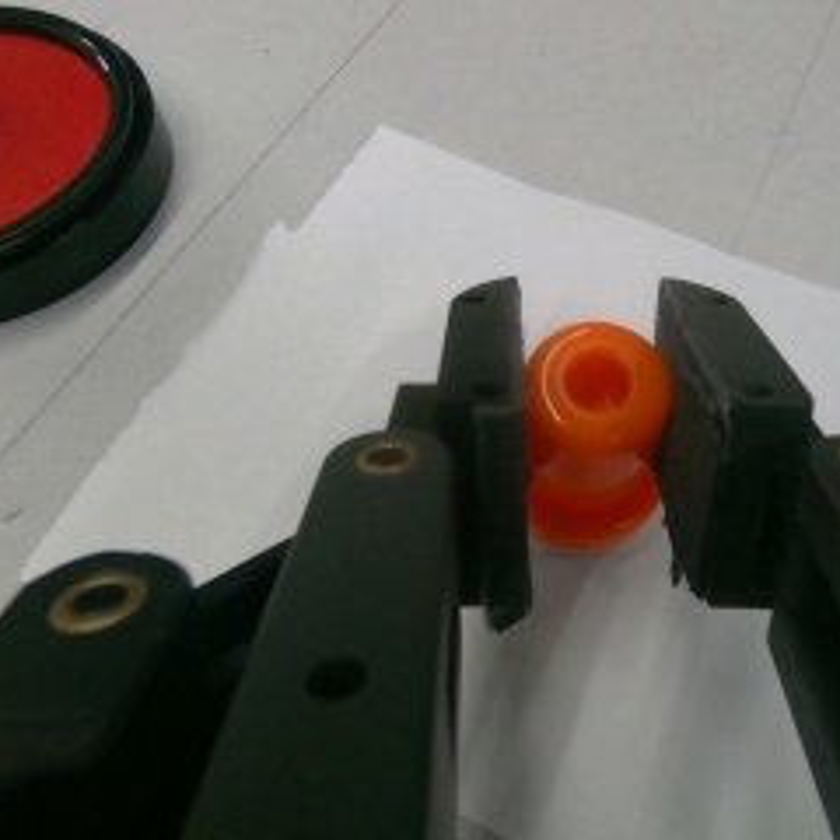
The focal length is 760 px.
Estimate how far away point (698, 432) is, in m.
0.09
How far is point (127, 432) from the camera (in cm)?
11.9
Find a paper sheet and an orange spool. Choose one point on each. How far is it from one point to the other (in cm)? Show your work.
Paper sheet: at (624, 740), depth ≈ 10.1 cm
Orange spool: at (593, 372), depth ≈ 10.1 cm
Gap across the image ≈ 4.9 cm
Depth gap = 10.1 - 10.1 = 0.0 cm
Straight-line distance = sqrt(gap across the image^2 + depth gap^2) = sqrt(4.9^2 + 0.0^2) = 4.9 cm
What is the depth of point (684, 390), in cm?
9.3
